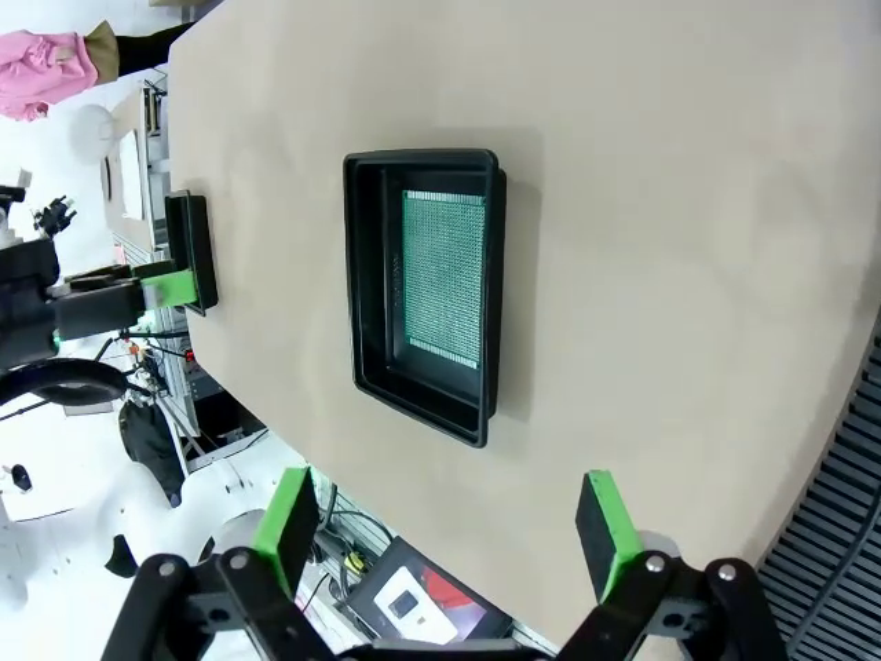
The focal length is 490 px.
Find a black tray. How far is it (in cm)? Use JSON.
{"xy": [423, 207], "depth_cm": 33.9}
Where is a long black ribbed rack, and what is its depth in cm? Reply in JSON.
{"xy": [821, 570], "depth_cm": 18.0}
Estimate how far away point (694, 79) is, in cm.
18.9
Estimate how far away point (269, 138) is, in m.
0.468
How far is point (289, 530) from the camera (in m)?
0.109
